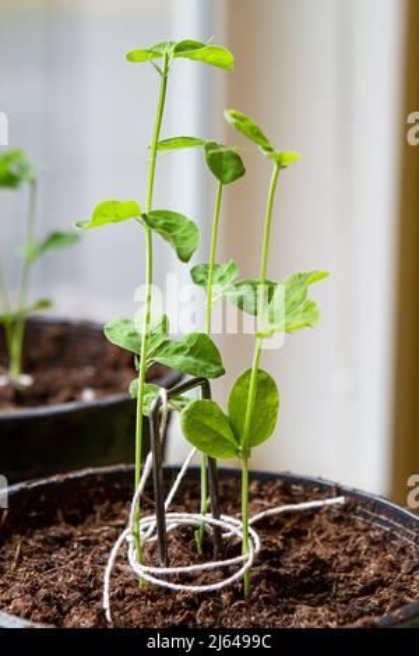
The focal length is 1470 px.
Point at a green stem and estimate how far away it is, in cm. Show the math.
Position in the image: (150, 288)
Edge pixels: (137, 556), (166, 57)
Size in pixels = √((166 − 137)² + (556 − 57)²) = 500 px
Actual size ≈ 17.2 cm
Distance = focal length × actual size / size in pixels = 1470 × 17.2 / 500 = 50.6 cm
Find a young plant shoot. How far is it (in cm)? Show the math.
Position in the image: (182, 240)
Edge pixels: (140, 558), (169, 43)
Size in pixels = √((169 − 140)² + (558 − 43)²) = 516 px
Actual size ≈ 17.8 cm
Distance = focal length × actual size / size in pixels = 1470 × 17.8 / 516 = 50.7 cm
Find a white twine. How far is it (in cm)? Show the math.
Position in the image: (190, 521)
Edge pixels: (109, 557), (344, 498)
Size in pixels = √((344 − 109)² + (557 − 498)²) = 242 px
Actual size ≈ 8.7 cm
Distance = focal length × actual size / size in pixels = 1470 × 8.7 / 242 = 52.8 cm
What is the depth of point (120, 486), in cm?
60.5
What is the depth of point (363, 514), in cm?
57.7
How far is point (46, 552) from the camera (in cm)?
56.2
